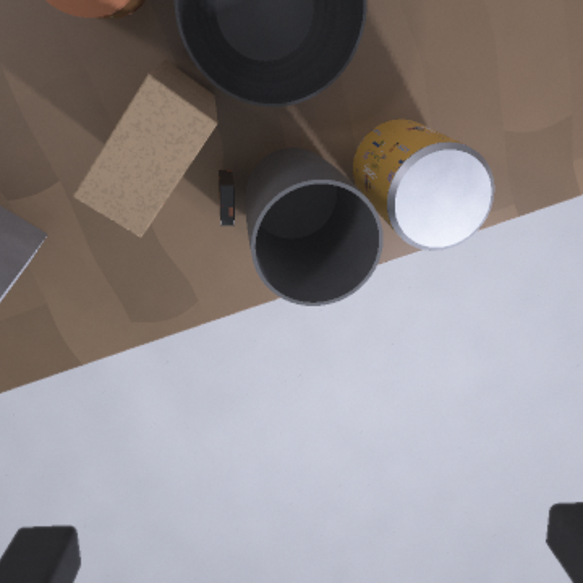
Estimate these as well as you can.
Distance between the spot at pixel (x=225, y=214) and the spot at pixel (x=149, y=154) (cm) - 11.7cm
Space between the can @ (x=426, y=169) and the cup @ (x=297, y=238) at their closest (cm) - 1.0cm
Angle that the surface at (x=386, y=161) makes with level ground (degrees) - 90 degrees
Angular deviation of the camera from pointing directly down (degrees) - 25 degrees
